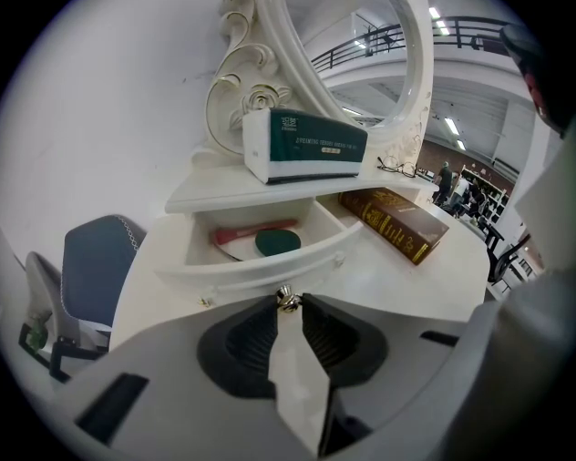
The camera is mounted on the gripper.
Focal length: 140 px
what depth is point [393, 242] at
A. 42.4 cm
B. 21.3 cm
B.
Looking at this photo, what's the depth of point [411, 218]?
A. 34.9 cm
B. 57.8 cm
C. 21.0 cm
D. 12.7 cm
C.
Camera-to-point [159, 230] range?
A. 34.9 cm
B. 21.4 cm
B.
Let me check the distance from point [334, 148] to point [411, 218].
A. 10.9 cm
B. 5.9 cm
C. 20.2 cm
C.
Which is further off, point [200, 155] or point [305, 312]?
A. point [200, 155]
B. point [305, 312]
A.
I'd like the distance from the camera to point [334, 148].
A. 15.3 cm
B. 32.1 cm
A.
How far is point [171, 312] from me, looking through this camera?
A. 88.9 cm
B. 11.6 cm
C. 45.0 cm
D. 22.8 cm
B.
